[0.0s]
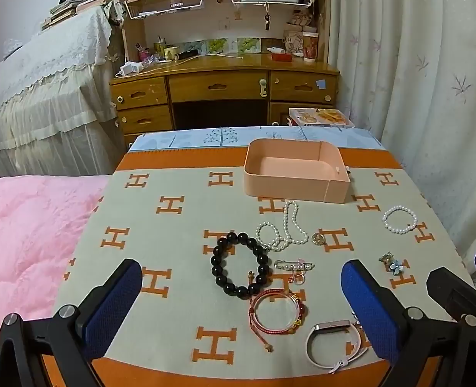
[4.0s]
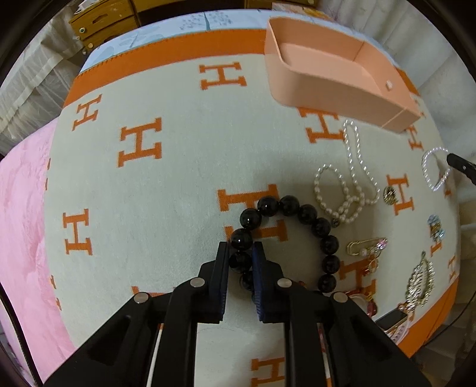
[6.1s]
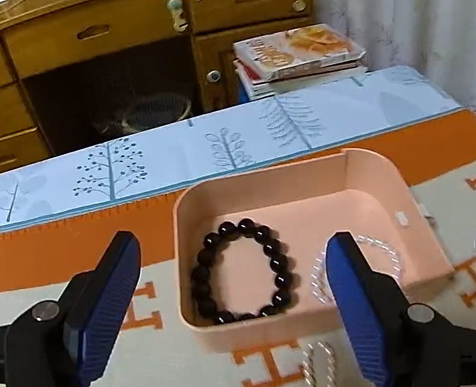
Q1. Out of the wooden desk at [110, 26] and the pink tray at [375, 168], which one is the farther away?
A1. the wooden desk

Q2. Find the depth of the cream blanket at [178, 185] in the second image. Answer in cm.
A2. approx. 13.8 centimeters

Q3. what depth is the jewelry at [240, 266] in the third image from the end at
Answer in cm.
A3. approx. 30.3 centimeters

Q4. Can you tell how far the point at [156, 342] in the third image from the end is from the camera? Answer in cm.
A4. approx. 22.4 centimeters

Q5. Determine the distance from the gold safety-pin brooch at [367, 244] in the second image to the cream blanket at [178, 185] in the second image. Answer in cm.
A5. approx. 17.4 centimeters

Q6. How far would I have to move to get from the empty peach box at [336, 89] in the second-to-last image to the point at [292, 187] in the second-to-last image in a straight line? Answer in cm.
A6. approx. 9.6 centimeters

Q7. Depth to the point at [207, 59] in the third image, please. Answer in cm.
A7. approx. 94.3 centimeters

